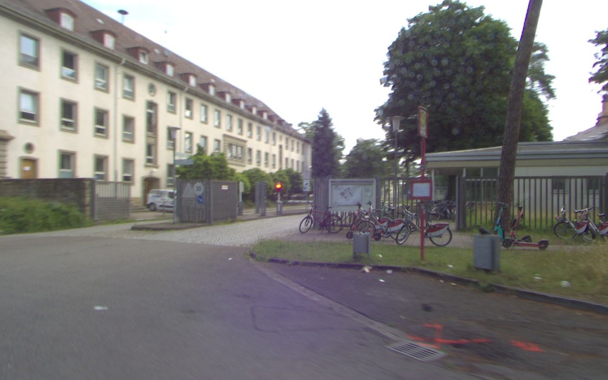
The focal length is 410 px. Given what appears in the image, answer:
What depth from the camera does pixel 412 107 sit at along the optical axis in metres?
33.8

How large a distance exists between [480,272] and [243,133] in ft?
163

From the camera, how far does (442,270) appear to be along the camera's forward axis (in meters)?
8.20

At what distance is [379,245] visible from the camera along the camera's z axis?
12107 millimetres

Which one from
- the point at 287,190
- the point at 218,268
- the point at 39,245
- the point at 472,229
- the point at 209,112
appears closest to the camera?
the point at 218,268

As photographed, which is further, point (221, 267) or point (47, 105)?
point (47, 105)

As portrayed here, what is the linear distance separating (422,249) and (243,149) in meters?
45.8

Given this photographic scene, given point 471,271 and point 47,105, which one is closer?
point 471,271

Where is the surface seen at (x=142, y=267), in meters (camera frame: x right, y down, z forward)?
(-3.48, 1.60, 8.75)

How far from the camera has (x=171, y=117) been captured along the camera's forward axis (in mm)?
40076

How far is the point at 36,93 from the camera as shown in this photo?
1058 inches

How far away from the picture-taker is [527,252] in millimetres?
10540

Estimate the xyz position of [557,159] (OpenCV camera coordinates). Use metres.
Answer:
(14.02, -1.61, 22.61)

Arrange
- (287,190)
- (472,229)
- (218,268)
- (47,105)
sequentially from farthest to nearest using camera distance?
1. (287,190)
2. (47,105)
3. (472,229)
4. (218,268)

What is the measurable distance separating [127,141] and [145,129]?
2.59 m

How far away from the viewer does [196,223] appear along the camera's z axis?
1849 cm

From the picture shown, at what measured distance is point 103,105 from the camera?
3189 cm

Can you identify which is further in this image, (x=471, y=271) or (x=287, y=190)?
(x=287, y=190)

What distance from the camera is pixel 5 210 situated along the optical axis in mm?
18726

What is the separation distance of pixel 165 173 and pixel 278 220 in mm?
19760

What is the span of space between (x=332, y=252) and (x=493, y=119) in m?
26.6

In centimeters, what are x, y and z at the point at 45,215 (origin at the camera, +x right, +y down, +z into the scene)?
(-1232, 117, 1940)

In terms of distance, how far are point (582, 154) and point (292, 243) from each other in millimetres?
18942
